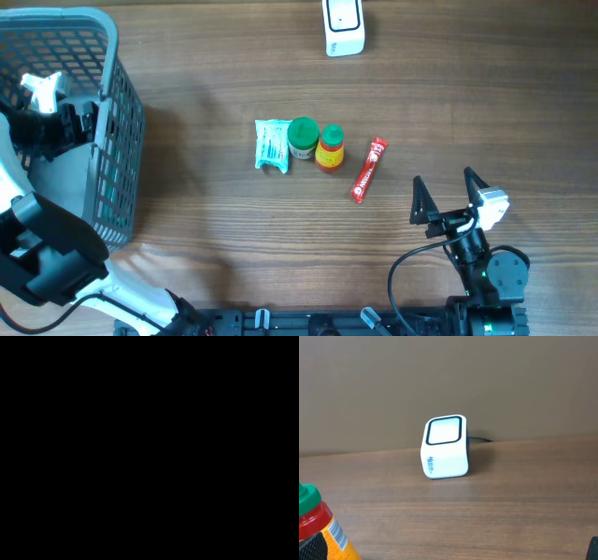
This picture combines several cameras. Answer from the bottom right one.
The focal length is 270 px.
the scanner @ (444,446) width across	3.7 inches
